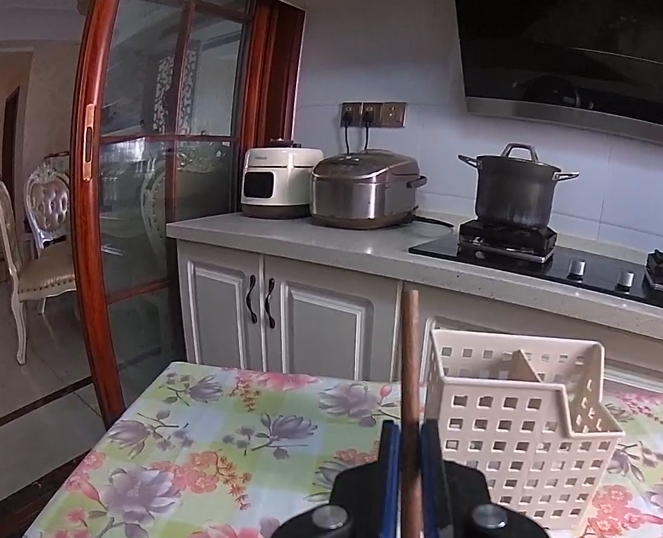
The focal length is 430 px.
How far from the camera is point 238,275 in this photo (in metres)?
1.13

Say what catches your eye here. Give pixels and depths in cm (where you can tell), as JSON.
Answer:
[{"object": "rice cooker", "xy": [367, 191], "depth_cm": 111.6}, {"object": "brown wooden chopstick", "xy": [410, 372]}, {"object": "white perforated utensil basket", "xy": [520, 427], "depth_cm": 25.0}, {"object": "wood-framed glass door", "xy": [148, 164]}, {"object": "white appliance", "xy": [276, 181], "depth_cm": 127.2}, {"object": "floral table", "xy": [190, 469], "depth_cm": 36.1}]

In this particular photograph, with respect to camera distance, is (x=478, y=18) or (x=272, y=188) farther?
(x=272, y=188)

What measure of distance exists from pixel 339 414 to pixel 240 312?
29.17 inches

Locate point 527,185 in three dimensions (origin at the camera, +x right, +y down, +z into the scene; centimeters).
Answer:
(42.7, -19.9, 87.5)

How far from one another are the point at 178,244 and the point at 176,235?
3.4 centimetres

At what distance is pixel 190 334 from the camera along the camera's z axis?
1.32 meters

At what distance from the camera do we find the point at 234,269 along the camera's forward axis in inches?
44.51

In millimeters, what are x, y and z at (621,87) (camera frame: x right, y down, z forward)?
(712, -508, 856)

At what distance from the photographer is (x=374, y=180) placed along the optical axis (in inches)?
43.58

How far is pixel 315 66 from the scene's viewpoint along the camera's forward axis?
1563 millimetres

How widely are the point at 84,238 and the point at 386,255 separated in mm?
892

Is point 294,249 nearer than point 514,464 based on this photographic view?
No

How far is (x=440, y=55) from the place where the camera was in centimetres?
127.3

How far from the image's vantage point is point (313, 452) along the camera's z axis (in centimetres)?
39.5

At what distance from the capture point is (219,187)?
162.6cm

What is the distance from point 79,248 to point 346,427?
1.07m

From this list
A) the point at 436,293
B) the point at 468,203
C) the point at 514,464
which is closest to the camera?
the point at 514,464
